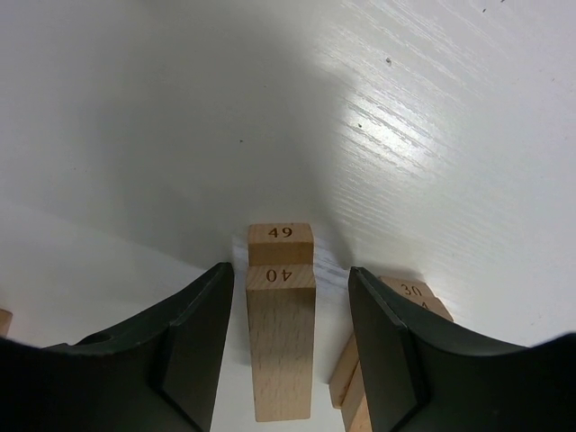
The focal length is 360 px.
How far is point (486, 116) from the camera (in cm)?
12.8
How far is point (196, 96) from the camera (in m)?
0.117
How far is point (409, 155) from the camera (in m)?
0.133
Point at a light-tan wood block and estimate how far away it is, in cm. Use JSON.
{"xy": [281, 292], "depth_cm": 12.2}
